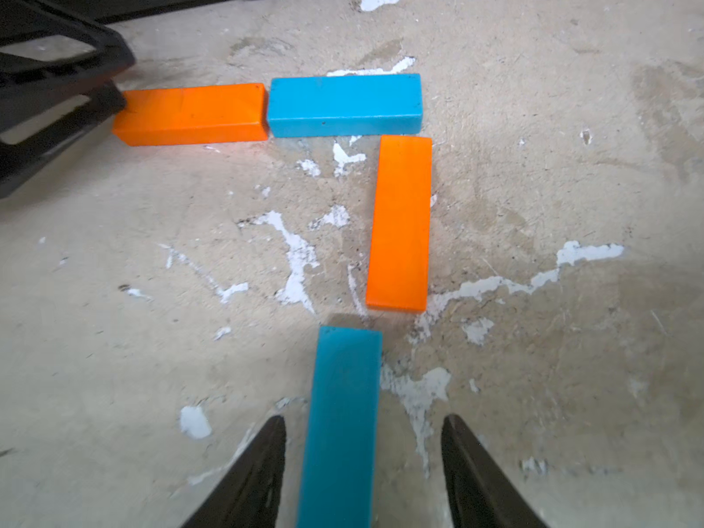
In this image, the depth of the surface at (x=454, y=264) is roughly 156 mm.
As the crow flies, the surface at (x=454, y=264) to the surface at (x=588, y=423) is 89 mm.
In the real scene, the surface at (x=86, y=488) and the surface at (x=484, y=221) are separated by 227 mm, point to point.
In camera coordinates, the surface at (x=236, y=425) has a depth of 142 mm.
